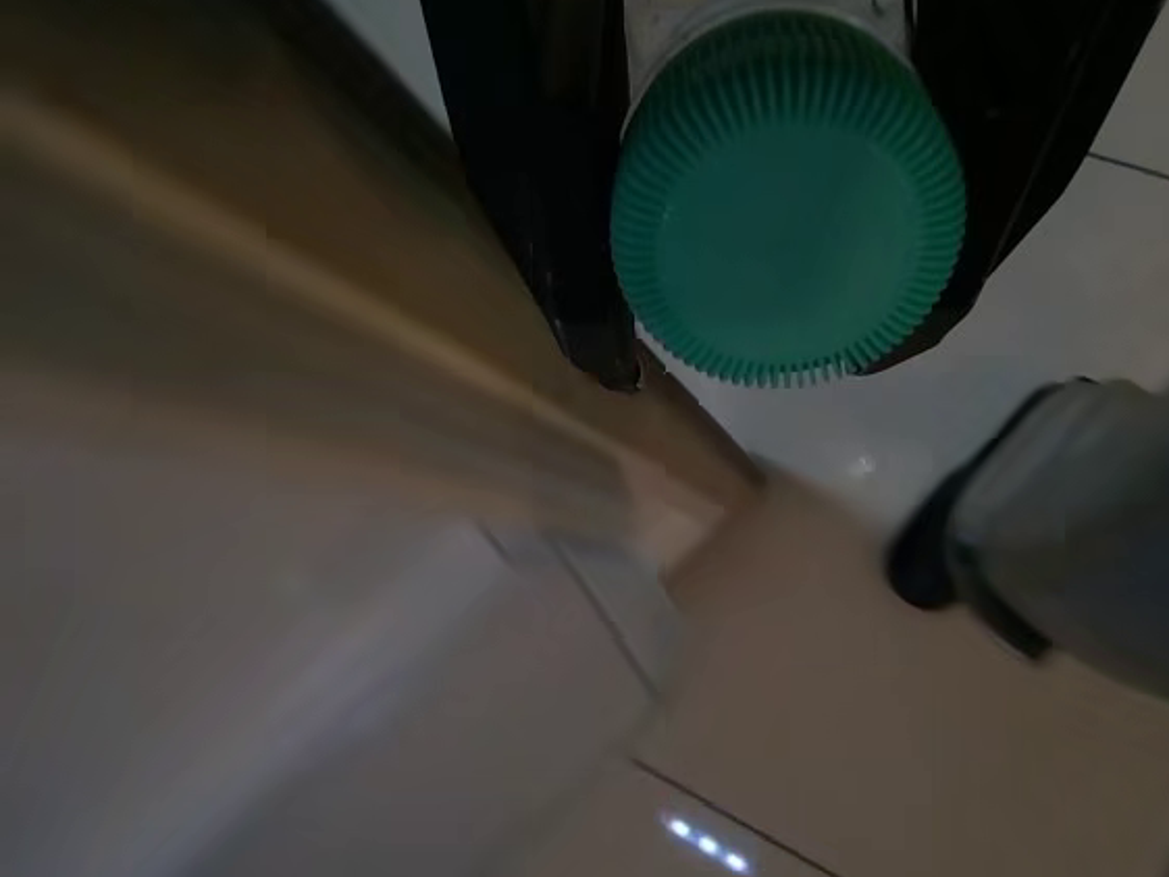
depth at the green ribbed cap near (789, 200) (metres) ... 0.069
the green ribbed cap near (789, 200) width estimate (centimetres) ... 3.1
